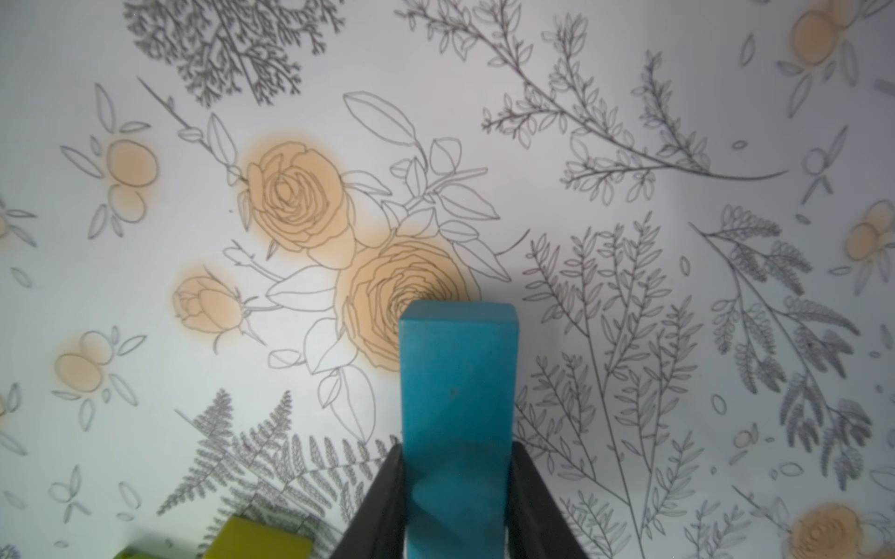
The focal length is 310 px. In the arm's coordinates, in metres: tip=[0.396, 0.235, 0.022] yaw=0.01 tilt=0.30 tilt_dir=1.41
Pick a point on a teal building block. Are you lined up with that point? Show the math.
Teal building block: at (457, 387)
Going straight down, the gripper lands at: (453, 460)
Offset right in the image ≈ 0.000 m
Offset up in the image ≈ 0.029 m
Image right, in the arm's axes = (cos(yaw), sin(yaw)) = (cos(0.01), sin(0.01)) = (1.000, 0.010)
Image up, in the arm's axes = (-sin(yaw), cos(yaw)) = (-0.010, 1.000)
Move = offset right × image right + offset up × image up = 0.000 × (1.000, 0.010) + 0.029 × (-0.010, 1.000) = (0.000, 0.029) m
Goal = tip + move = (0.396, 0.235) + (0.000, 0.029) = (0.396, 0.264) m
Distance to move = √(0.000² + 0.029²) = 0.029 m
Lined up (within 0.02 m)? 0.029 ≥ 0.02, so no
